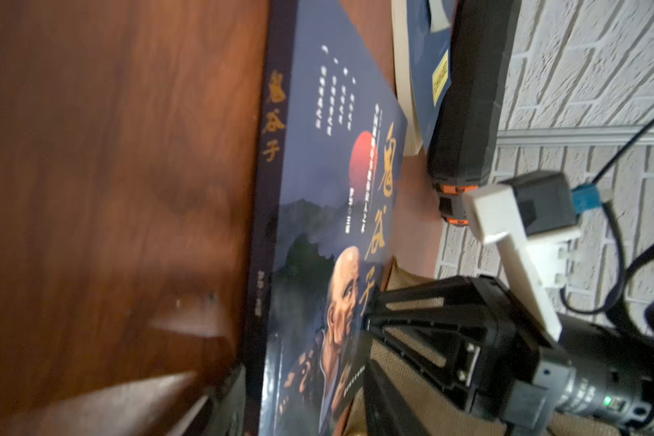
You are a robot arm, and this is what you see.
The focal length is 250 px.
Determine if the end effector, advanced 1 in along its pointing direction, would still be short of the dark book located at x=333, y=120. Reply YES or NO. YES
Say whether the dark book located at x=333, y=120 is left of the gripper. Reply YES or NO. NO
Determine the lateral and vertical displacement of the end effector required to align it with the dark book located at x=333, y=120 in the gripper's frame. right 0.4 in / up 3.0 in
